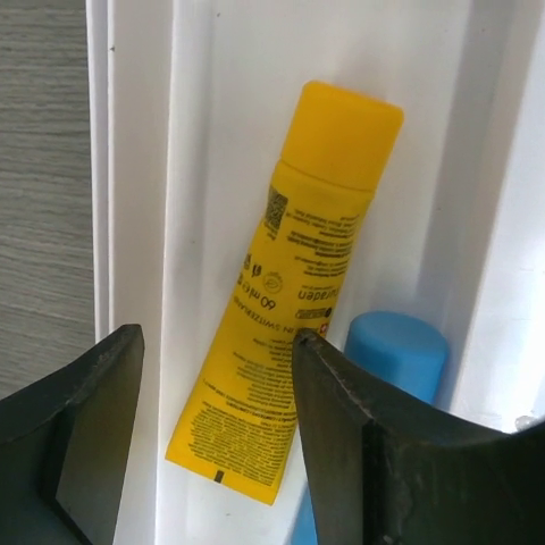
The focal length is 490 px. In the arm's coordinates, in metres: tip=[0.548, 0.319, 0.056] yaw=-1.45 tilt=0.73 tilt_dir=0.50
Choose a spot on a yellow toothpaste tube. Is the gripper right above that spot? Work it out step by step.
Yellow toothpaste tube: pixel (231, 442)
Spot straight below the gripper: (225, 327)
Gap right in the image ≈ 0.001 m
Gap up in the image ≈ -0.042 m
Image right, in the arm's axes = (cos(yaw), sin(yaw)) = (cos(-1.45), sin(-1.45)) = (0.121, -0.993)
Image up, in the arm's axes = (-sin(yaw), cos(yaw)) = (0.993, 0.121)
Move = gap right × image right + gap up × image up = 0.001 × (0.121, -0.993) + (-0.042) × (0.993, 0.121) = (-0.042, -0.006) m
New position = tip + move = (0.548, 0.319) + (-0.042, -0.006) = (0.506, 0.313) m
Distance to move = √((-0.042)² + (-0.006)²) = 0.042 m
Lined up (within 0.02 m)? 0.042 ≥ 0.02, so no
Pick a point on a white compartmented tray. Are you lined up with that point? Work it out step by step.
White compartmented tray: pixel (535, 243)
Spot straight below the gripper: (225, 327)
Gap right in the image ≈ 0.090 m
Gap up in the image ≈ 0.029 m
Image right, in the arm's axes = (cos(yaw), sin(yaw)) = (cos(-1.45), sin(-1.45)) = (0.121, -0.993)
Image up, in the arm's axes = (-sin(yaw), cos(yaw)) = (0.993, 0.121)
Move = gap right × image right + gap up × image up = 0.090 × (0.121, -0.993) + 0.029 × (0.993, 0.121) = (0.040, -0.086) m
New position = tip + move = (0.548, 0.319) + (0.040, -0.086) = (0.588, 0.233) m
Distance to move = √(0.040² + (-0.086)²) = 0.095 m
Lined up (within 0.02 m)? 0.095 ≥ 0.02, so no
